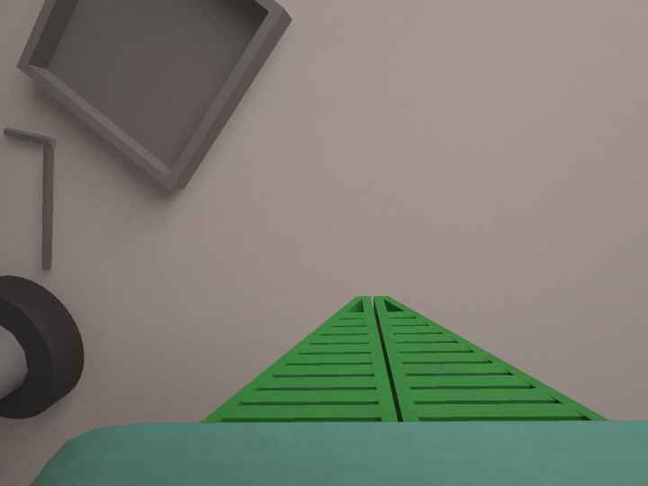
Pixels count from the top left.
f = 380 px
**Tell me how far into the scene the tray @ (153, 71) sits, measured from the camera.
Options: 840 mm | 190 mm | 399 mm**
190 mm

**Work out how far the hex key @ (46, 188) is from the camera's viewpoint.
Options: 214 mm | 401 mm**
214 mm

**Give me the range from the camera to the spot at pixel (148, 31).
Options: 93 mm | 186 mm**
186 mm

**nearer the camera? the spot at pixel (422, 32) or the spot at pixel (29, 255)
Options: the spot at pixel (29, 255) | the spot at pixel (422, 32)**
the spot at pixel (422, 32)

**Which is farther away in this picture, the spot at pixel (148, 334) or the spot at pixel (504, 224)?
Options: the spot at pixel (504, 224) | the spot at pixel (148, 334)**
the spot at pixel (148, 334)

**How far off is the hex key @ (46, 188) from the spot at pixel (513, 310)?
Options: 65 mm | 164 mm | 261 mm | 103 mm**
261 mm

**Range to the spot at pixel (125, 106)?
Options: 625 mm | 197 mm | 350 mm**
197 mm

